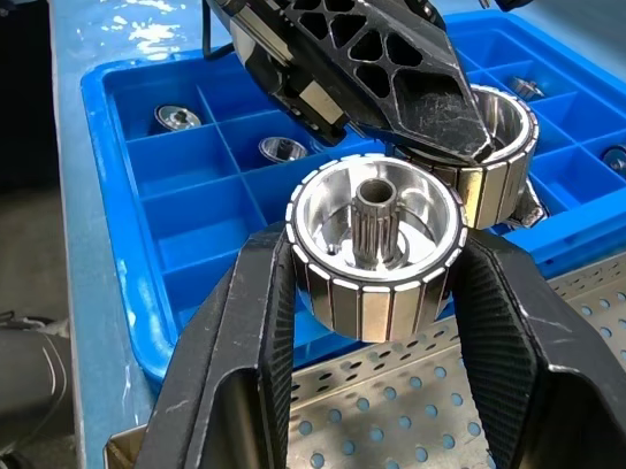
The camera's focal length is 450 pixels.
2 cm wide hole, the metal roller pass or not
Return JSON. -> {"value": false}
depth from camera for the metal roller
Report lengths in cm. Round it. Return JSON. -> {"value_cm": 9}
